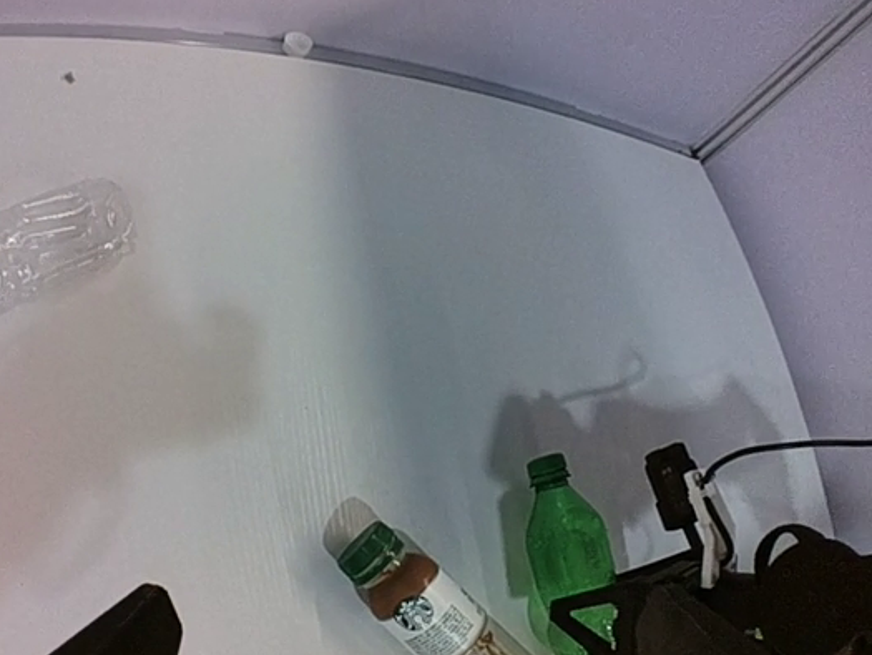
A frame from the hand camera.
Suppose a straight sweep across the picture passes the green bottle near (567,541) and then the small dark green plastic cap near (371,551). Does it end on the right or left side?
left

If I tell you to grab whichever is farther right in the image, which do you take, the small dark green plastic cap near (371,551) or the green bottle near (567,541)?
the green bottle

